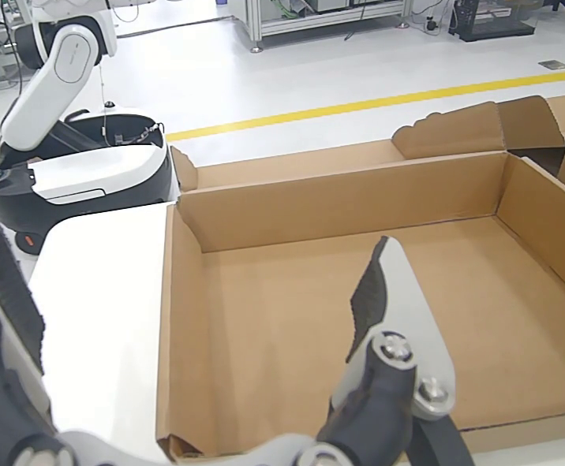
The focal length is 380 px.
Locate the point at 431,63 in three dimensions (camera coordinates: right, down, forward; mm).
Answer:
(909, -1053, 2560)

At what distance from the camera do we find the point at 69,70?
3.511 ft

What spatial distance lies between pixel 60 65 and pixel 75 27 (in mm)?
128

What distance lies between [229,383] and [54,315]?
18.6cm

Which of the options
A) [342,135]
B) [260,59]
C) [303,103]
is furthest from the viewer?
[260,59]

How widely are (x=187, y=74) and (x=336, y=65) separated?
101.0cm

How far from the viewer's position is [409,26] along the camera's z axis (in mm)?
3051

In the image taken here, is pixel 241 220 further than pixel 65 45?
No

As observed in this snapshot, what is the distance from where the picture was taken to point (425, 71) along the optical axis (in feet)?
8.098

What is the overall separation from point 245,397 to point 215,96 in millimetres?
2315

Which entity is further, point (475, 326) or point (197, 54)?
point (197, 54)

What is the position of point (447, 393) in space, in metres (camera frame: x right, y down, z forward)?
(0.036, 0.035, 0.094)

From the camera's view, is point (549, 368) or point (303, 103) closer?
point (549, 368)

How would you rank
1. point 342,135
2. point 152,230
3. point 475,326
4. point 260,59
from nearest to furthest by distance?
point 475,326 → point 152,230 → point 342,135 → point 260,59

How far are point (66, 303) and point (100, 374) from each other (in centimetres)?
9.1

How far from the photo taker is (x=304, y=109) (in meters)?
2.175

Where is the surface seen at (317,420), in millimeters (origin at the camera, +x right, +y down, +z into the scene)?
(23, 125, 265)

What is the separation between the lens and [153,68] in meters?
2.710

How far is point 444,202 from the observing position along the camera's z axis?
39.8 cm

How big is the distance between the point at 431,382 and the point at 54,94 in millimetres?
1362

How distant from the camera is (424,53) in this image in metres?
2.663

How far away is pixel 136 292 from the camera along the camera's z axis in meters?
0.351

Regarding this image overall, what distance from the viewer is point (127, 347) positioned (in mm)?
310
